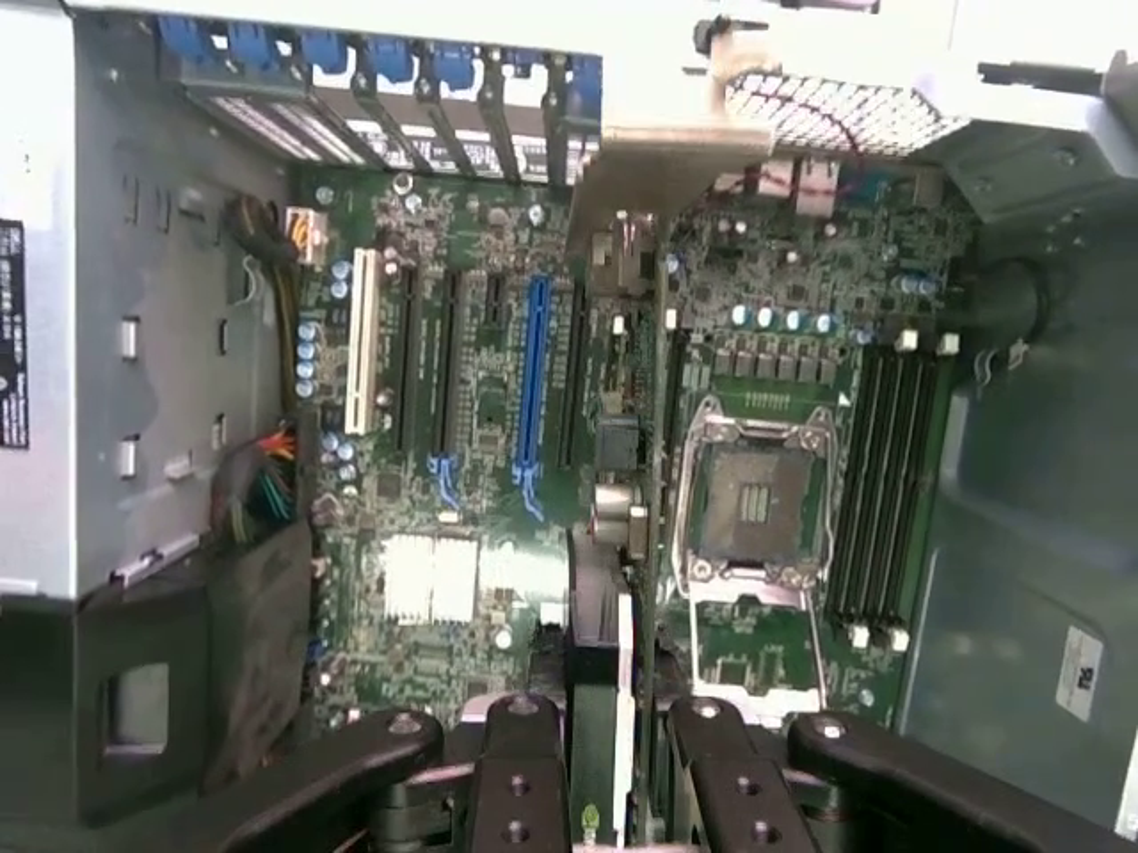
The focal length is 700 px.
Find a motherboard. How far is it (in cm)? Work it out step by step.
Pixel: (480, 372)
Opposite edges: (321, 446), (938, 454)
Span in the image = √((938 − 321)² + (454 − 446)²) = 617 px
Physical span ≈ 30.5 cm
Depth = focal length × physical span ÷ span in the image = 700 × 30.5 ÷ 617 = 34.6 cm
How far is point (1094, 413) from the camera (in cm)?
24.9
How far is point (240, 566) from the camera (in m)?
0.26
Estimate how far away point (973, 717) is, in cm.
30.5
